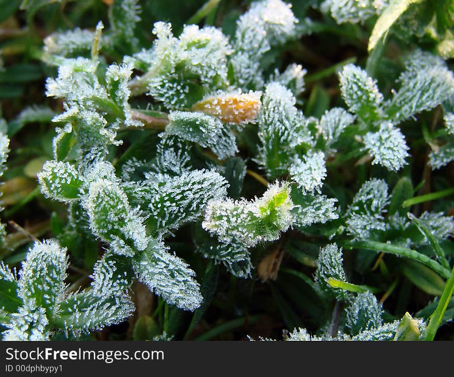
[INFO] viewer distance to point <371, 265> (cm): 10
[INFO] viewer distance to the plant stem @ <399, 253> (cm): 10
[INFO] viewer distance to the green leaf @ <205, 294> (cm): 10
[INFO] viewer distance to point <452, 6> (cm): 10
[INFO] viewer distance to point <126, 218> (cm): 9
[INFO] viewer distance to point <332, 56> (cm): 13
